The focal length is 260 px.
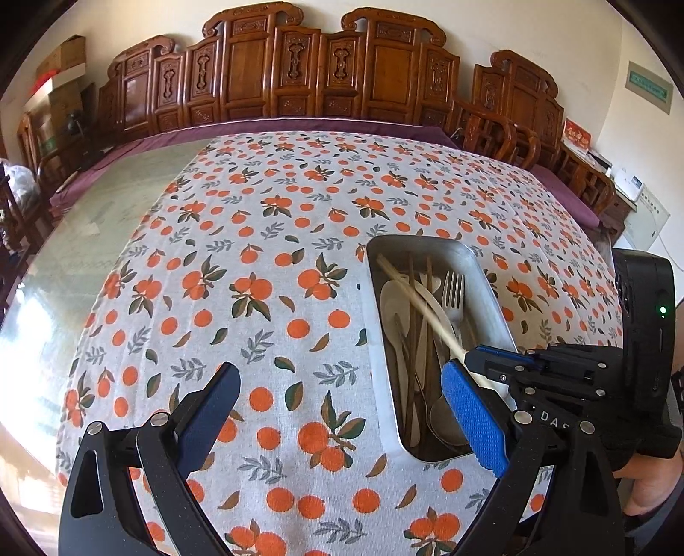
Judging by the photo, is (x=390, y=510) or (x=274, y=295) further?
(x=274, y=295)

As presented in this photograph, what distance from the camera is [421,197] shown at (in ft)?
1.38

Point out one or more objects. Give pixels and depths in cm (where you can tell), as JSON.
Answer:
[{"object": "tablecloth", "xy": [278, 256], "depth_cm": 30.5}, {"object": "pale chopstick", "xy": [421, 306], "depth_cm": 24.6}, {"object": "metal tray", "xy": [472, 269], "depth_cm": 26.1}, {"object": "glass-topped table", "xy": [107, 213]}, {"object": "metal fork", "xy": [454, 294], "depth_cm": 27.5}]

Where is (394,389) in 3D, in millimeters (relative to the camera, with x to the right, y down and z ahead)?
(45, 85, 212)

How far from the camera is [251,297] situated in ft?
0.87

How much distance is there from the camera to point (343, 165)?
0.47 meters

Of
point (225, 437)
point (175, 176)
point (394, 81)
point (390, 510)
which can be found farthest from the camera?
point (394, 81)

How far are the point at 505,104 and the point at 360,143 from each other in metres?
1.19

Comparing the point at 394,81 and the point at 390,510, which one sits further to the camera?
the point at 394,81

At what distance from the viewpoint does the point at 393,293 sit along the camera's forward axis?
254 mm

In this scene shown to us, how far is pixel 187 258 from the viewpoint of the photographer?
29.3 centimetres

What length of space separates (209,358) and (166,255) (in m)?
0.17

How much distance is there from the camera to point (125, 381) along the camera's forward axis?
0.19 meters

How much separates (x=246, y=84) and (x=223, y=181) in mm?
1010

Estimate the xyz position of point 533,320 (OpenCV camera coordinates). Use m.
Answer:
(0.251, 0.039, 0.276)

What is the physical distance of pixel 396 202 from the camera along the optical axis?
40.0 centimetres

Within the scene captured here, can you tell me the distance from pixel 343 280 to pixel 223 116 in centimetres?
129.8

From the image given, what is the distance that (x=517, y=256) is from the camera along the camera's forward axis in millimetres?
353
